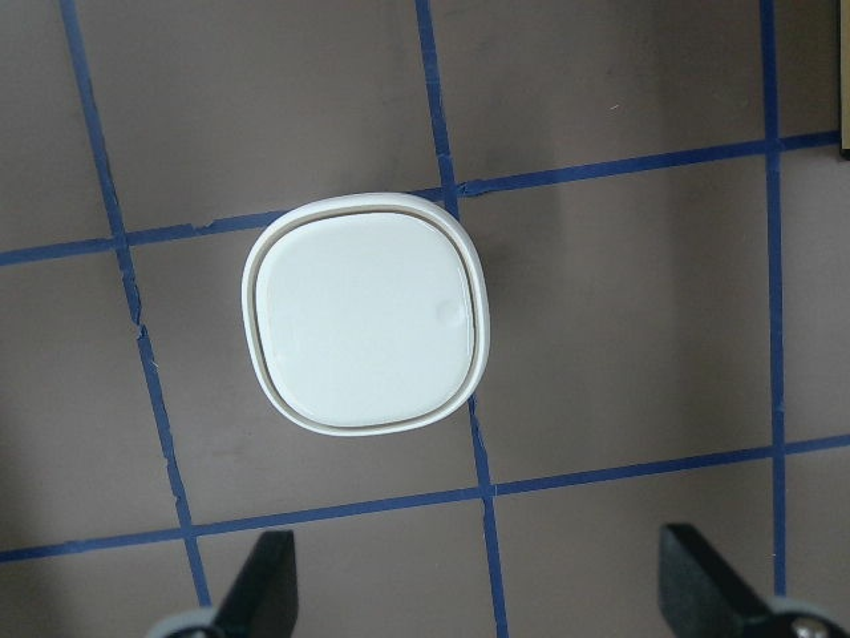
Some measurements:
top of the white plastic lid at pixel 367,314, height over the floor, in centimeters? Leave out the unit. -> 13.6
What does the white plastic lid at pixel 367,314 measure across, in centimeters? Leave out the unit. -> 12.6
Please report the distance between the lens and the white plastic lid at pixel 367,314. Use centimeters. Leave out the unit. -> 31.8
